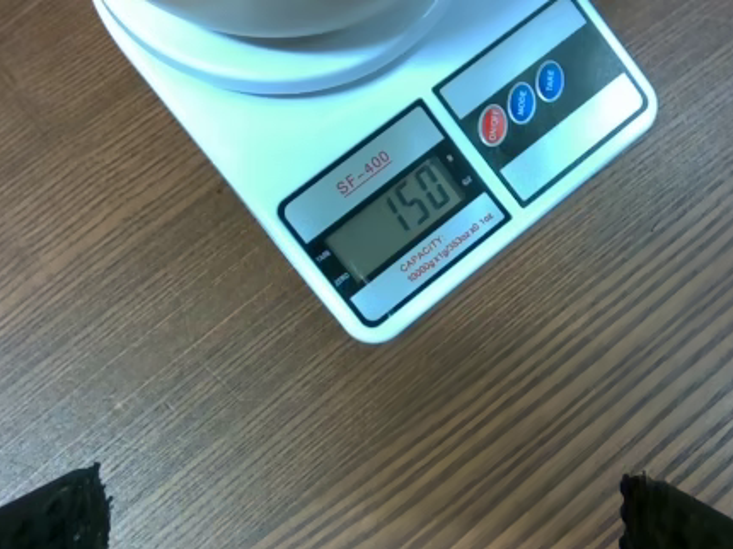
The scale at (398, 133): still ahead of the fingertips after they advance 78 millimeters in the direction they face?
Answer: yep
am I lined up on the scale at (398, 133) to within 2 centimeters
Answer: nope
